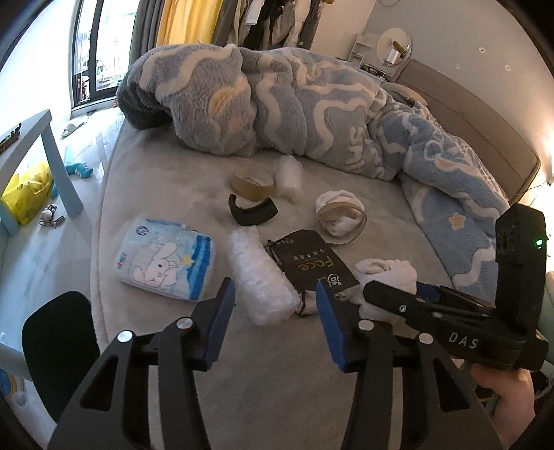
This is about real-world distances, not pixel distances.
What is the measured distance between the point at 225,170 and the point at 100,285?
0.641 ft

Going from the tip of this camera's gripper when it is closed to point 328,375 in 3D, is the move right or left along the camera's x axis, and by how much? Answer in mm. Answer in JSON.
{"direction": "right", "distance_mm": 38}

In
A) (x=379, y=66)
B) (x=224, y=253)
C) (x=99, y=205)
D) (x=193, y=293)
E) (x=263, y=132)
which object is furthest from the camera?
(x=379, y=66)

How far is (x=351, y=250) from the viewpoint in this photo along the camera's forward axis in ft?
0.72

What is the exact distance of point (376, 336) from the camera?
63 mm

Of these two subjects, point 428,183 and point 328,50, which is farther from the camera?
point 328,50

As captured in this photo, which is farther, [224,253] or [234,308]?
[224,253]

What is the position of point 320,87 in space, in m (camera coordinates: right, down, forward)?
(0.075, -0.235, 0.290)

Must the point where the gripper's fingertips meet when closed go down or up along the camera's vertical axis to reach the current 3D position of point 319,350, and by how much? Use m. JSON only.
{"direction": "down", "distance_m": 0.052}

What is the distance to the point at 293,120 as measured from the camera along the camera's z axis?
263 millimetres

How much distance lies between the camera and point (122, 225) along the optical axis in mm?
167

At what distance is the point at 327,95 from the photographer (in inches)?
11.39

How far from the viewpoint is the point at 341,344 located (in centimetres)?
6.7

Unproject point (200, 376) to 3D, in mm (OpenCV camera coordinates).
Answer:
(-47, 93, 104)

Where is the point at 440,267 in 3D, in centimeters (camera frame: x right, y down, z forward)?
(25.4, 5.8, 25.1)

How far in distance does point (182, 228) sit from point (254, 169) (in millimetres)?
130

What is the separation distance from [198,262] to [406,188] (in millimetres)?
413

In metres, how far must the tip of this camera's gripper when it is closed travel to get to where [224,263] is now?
0.05

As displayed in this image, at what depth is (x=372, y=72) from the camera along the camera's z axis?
155.4 cm

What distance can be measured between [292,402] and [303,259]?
0.11 meters

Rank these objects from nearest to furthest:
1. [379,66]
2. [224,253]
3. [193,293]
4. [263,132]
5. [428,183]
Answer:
[193,293]
[224,253]
[263,132]
[428,183]
[379,66]

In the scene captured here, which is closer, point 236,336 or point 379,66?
point 236,336

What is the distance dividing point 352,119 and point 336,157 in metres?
0.07

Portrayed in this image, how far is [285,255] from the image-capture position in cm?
16.9

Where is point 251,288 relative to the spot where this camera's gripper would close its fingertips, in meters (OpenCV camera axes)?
(-0.014, 0.001, -0.006)

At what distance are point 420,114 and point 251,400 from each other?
1.70 meters

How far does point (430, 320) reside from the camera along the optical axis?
90mm
